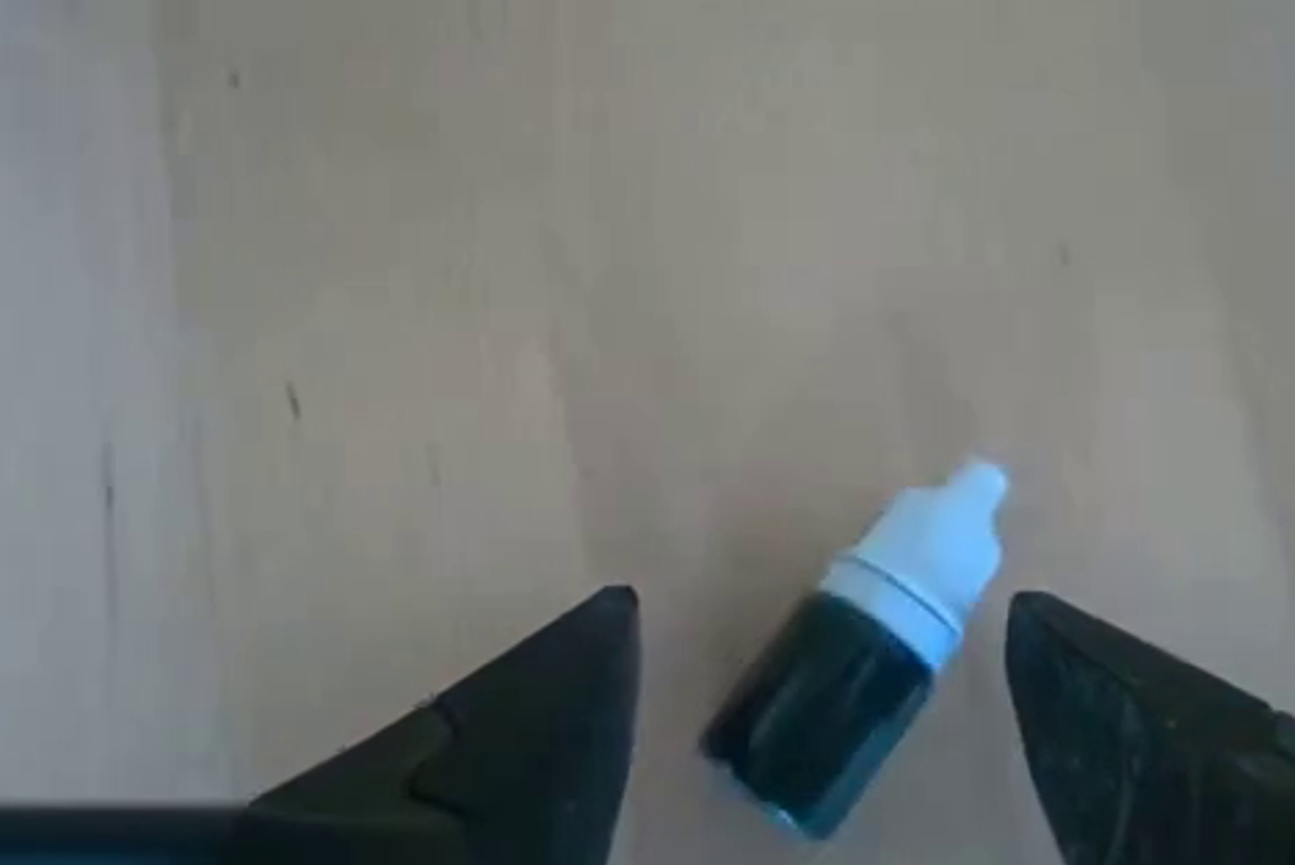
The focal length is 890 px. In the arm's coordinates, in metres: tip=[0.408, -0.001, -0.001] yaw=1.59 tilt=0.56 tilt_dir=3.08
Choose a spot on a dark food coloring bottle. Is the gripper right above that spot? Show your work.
Dark food coloring bottle: at (826, 703)
Going straight down, the gripper lands at: (828, 651)
Error right in the picture ≈ -0.002 m
Error up in the picture ≈ -0.006 m
Picture right, in the arm's axes = (cos(yaw), sin(yaw)) = (cos(1.59), sin(1.59)) = (-0.019, 1.000)
Picture up, in the arm's axes = (-sin(yaw), cos(yaw)) = (-1.000, -0.019)
Move = error right × picture right + error up × picture up = -0.002 × (-0.019, 1.000) + (-0.006) × (-1.000, -0.019) = (0.006, -0.002) m
New position = tip + move = (0.408, -0.001) + (0.006, -0.002) = (0.414, -0.003) m
Length of the move = √(0.006² + (-0.002)²) = 0.006 m
Lined up (within 0.02 m)? 0.006 < 0.02, so yes
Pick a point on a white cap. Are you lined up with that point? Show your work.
White cap: at (918, 570)
Going straight down, the gripper lands at: (828, 651)
Error right in the picture ≈ 0.009 m
Error up in the picture ≈ 0.009 m
Picture right, in the arm's axes = (cos(yaw), sin(yaw)) = (cos(1.59), sin(1.59)) = (-0.019, 1.000)
Picture up, in the arm's axes = (-sin(yaw), cos(yaw)) = (-1.000, -0.019)
Move = error right × picture right + error up × picture up = 0.009 × (-0.019, 1.000) + 0.009 × (-1.000, -0.019) = (-0.009, 0.009) m
New position = tip + move = (0.408, -0.001) + (-0.009, 0.009) = (0.399, 0.008) m
Length of the move = √((-0.009)² + 0.009²) = 0.013 m
Lined up (within 0.02 m)? 0.013 < 0.02, so yes
